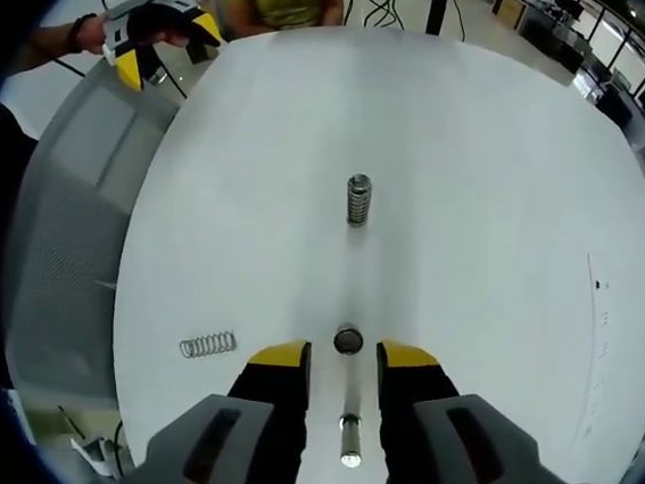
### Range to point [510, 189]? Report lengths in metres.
approximately 0.193 metres

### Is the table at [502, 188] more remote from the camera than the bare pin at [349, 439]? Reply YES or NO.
YES

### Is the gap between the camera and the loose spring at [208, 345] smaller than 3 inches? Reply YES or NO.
NO

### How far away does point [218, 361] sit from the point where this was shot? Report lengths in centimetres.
approximately 16.9 centimetres

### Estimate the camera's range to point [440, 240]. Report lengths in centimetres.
approximately 18.4 centimetres

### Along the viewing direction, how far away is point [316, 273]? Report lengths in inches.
approximately 7.3 inches

